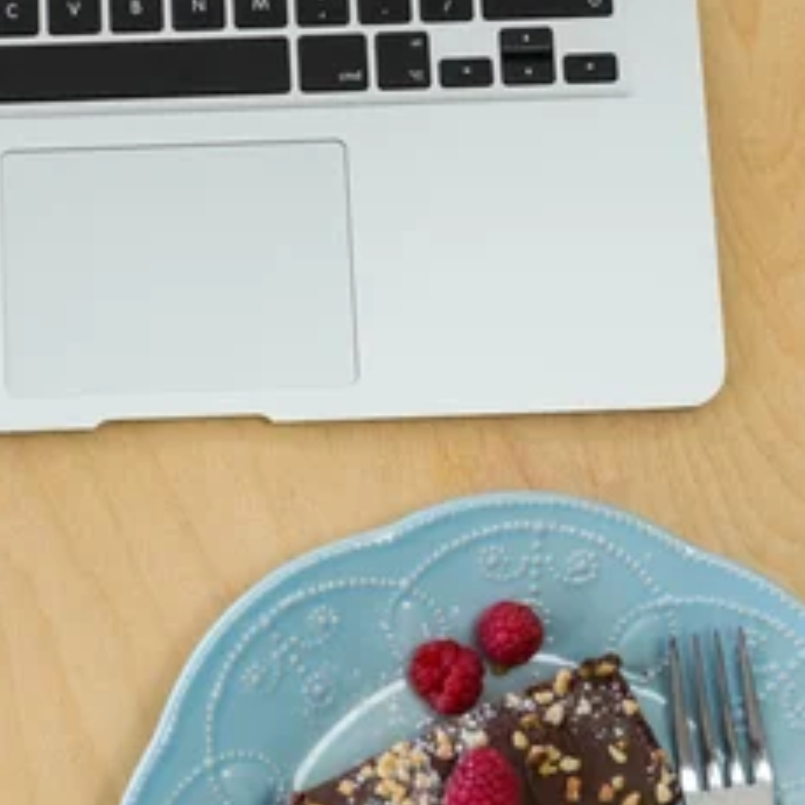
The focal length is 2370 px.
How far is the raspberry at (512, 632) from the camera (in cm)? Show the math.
Opposite edges: (508, 599), (508, 672)
Real size ≈ 2.9 cm
Size in pixels = 672 - 599 = 73 px
Depth = focal length × real size / size in pixels = 2370 × 2.9 / 73 = 94.2 cm
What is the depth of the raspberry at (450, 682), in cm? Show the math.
Opposite edges: (445, 638), (445, 717)
Real size ≈ 3.2 cm
Size in pixels = 717 - 638 = 79 px
Depth = focal length × real size / size in pixels = 2370 × 3.2 / 79 = 96.0 cm
